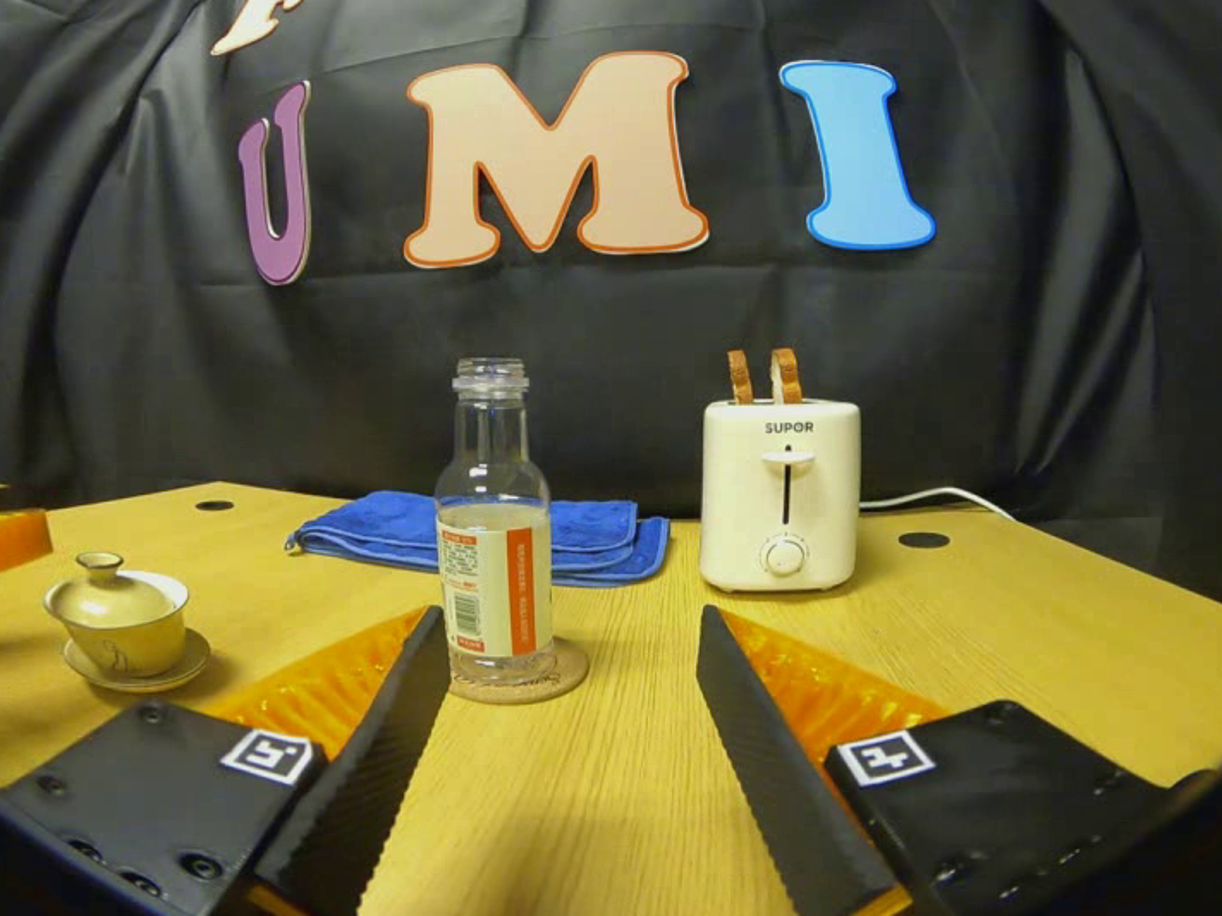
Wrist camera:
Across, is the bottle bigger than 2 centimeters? yes
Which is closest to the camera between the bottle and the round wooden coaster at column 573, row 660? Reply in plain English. Pretty sure it's the bottle.
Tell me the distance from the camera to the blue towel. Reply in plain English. The depth is 46.5 centimeters.
